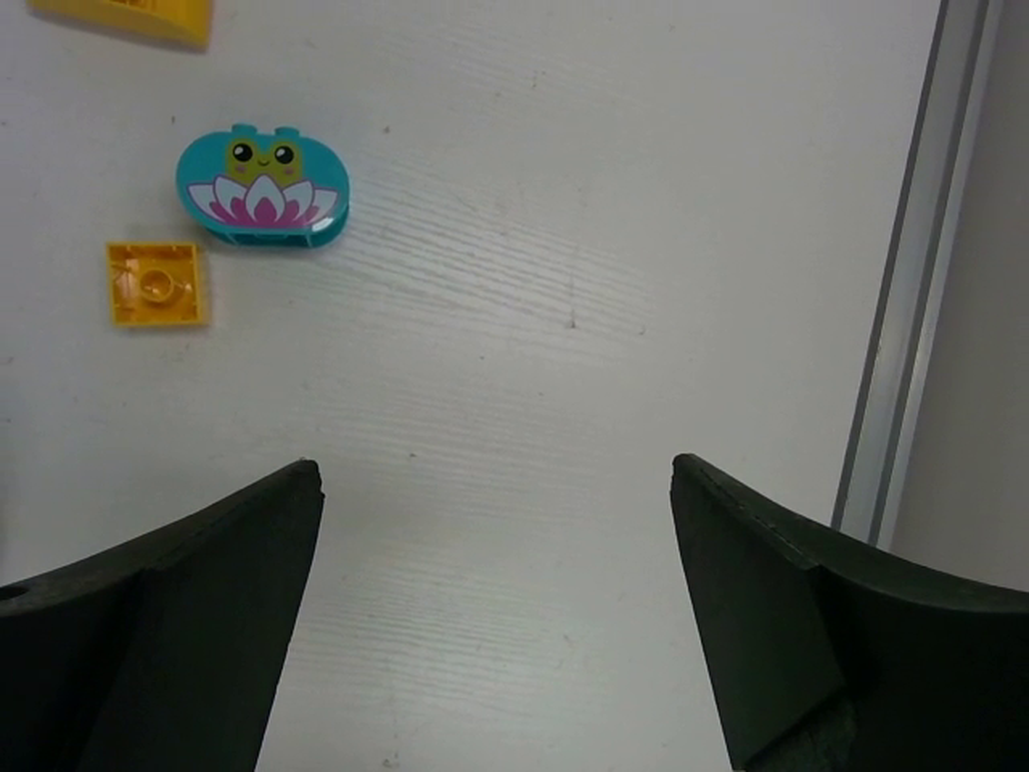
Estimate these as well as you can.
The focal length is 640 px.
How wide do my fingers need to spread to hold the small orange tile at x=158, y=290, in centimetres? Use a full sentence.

Edge to edge, the small orange tile at x=158, y=290 spans 3.4 cm.

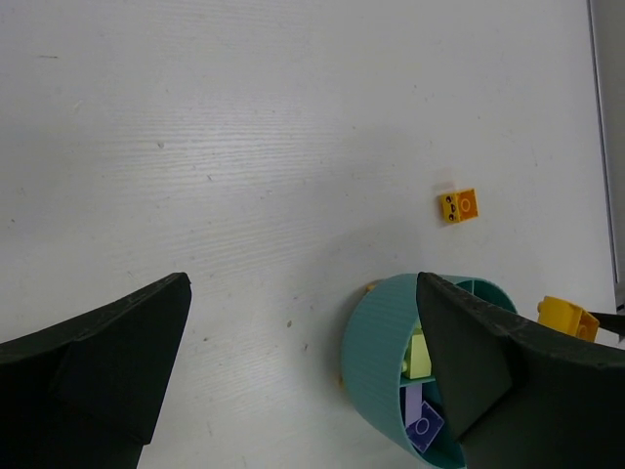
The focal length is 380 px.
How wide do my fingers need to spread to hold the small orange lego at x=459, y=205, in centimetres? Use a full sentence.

Edge to edge, the small orange lego at x=459, y=205 spans 3.9 cm.

